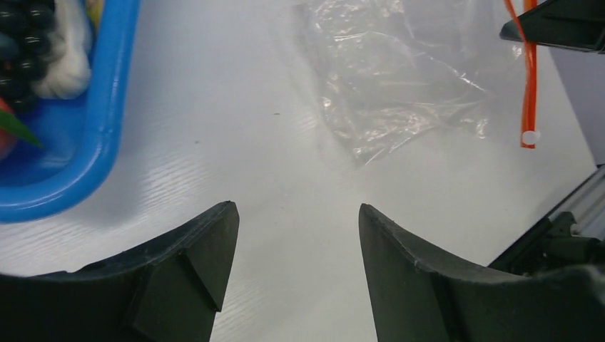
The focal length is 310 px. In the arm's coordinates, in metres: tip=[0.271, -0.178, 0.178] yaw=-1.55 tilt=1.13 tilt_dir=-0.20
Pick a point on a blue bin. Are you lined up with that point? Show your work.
Blue bin: pixel (51, 164)
Where the gripper would land if lowered vertically: (230, 221)
Error right in the picture ~ -0.146 m
Error up in the picture ~ 0.042 m
Picture right, in the arm's axes = (cos(yaw), sin(yaw)) = (cos(-1.55), sin(-1.55)) = (0.021, -1.000)
Picture up, in the arm's axes = (-sin(yaw), cos(yaw)) = (1.000, 0.021)
Move = error right * picture right + error up * picture up = -0.146 * (0.021, -1.000) + 0.042 * (1.000, 0.021) = (0.039, 0.147) m
Target = tip + move = (0.271, -0.178) + (0.039, 0.147) = (0.310, -0.031) m
Distance to move = sqrt(0.039**2 + 0.147**2) = 0.152 m
Lined up (within 0.02 m)? 0.152 >= 0.02, so no
